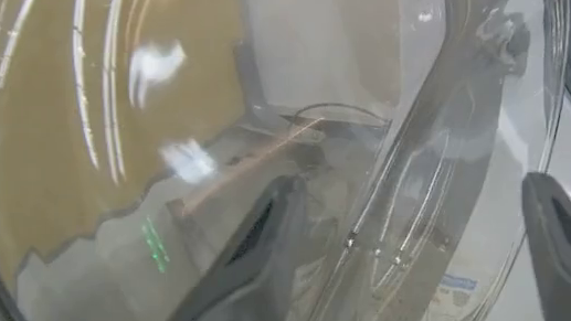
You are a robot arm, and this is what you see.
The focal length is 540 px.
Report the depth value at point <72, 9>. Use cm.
approximately 18.4 centimetres
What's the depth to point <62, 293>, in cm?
approximately 20.1 centimetres
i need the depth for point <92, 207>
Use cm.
approximately 19.7 centimetres
